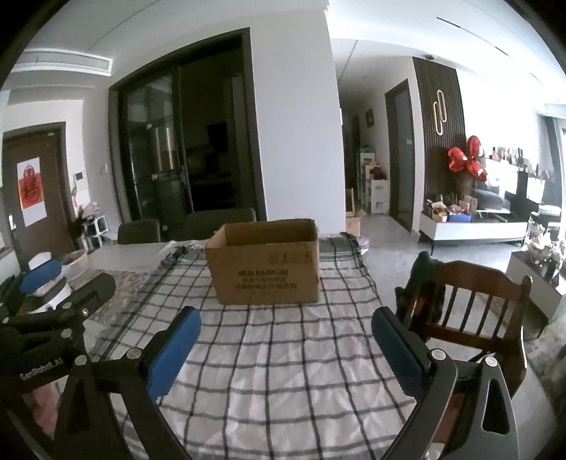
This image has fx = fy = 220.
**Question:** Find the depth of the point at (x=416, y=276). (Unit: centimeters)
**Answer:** Its depth is about 47.0 centimeters.

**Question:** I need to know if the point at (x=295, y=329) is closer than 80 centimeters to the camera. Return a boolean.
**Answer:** True

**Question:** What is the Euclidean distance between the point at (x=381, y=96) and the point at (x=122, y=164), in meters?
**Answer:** Looks like 3.893 meters.

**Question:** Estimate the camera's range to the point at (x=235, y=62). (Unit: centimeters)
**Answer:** The camera is 132.8 centimeters from the point at (x=235, y=62).

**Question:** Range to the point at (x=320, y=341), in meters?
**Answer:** Depth: 0.363 meters.

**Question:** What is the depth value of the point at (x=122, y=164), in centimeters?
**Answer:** That's 164.3 centimeters.

